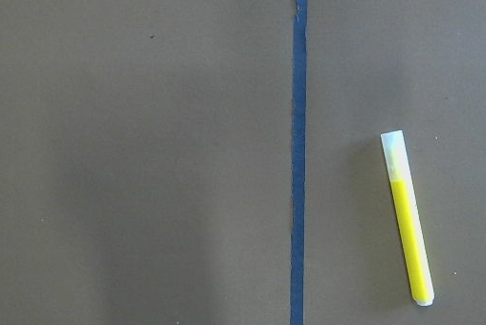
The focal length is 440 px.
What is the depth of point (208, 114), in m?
0.332
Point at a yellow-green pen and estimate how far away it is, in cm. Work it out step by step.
Pixel: (395, 154)
Edges: (391, 133), (425, 305)
Span in the image = √((425 − 391)² + (305 − 133)²) = 175 px
True span ≈ 13.2 cm
Depth = focal length × true span ÷ span in the image = 440 × 13.2 ÷ 175 = 33.2 cm
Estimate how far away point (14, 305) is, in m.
0.347
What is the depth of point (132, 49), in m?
0.328
